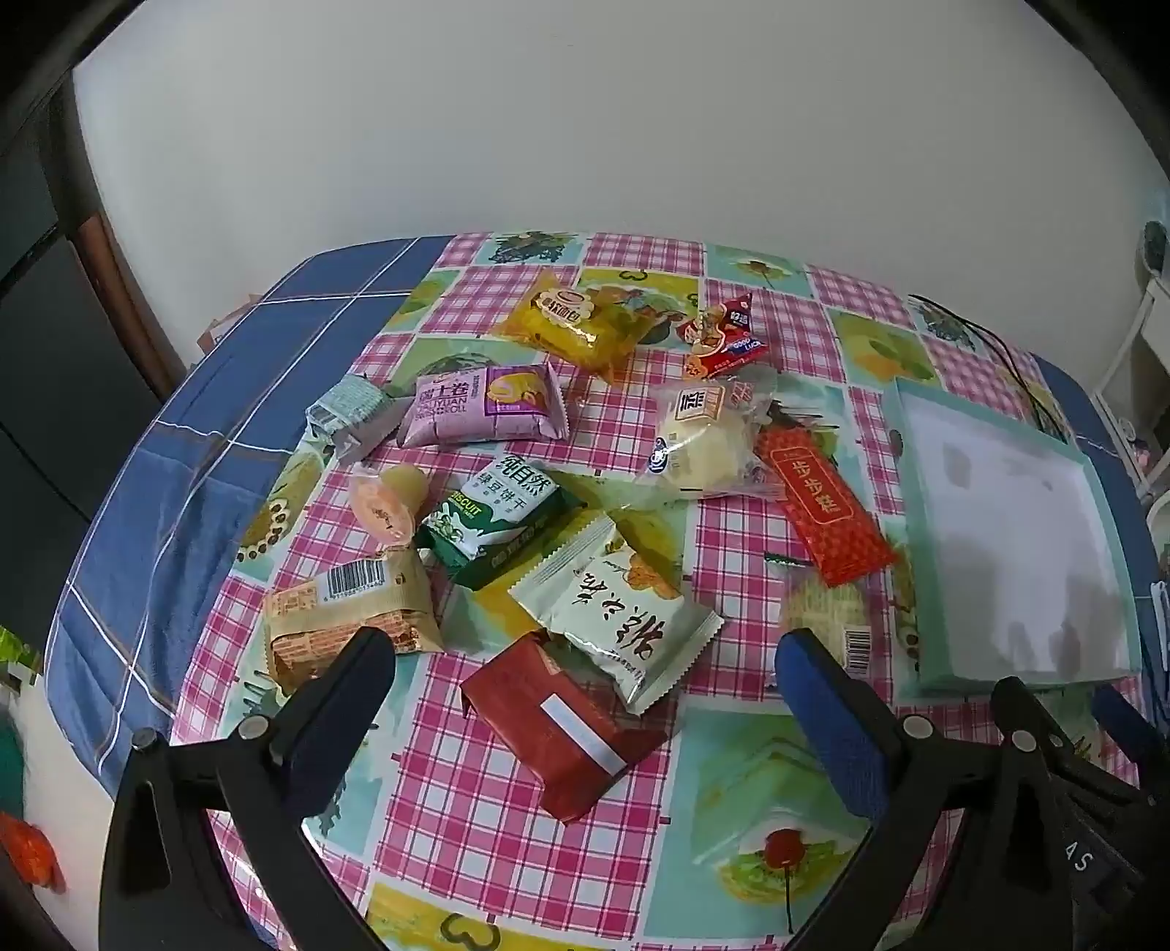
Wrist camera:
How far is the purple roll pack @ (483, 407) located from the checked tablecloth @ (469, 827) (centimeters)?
About 22.8 centimeters
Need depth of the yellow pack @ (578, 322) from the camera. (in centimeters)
About 29.2 centimeters
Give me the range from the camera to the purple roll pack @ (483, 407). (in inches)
About 10.3 inches
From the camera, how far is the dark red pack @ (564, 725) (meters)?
About 0.167 meters
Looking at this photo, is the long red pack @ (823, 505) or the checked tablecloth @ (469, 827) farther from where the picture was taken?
The long red pack
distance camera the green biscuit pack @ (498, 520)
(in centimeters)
About 22.5 centimeters
